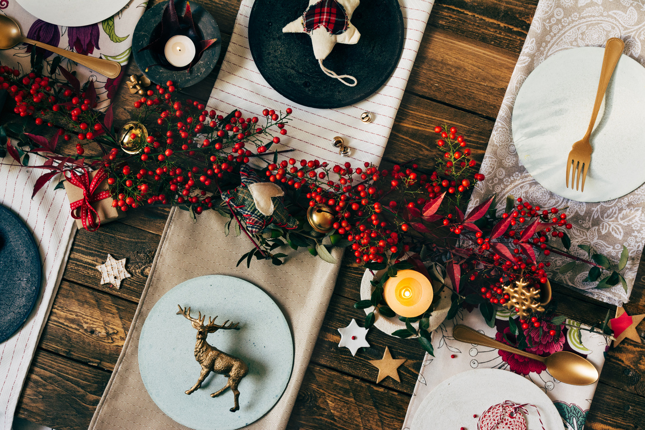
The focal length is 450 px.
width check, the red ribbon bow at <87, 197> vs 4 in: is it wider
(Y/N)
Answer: N.
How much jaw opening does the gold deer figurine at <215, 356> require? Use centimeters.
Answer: roughly 10.4 cm
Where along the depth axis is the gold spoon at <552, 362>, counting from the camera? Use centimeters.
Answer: Depth: 61.4 cm.
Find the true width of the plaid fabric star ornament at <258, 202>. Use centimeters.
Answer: I'd put it at 8.0 cm.
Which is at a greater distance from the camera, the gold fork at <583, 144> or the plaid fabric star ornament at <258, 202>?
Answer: The gold fork, it's more distant.
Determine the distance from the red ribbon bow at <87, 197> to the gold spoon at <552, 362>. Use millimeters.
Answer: The distance is about 663 mm.
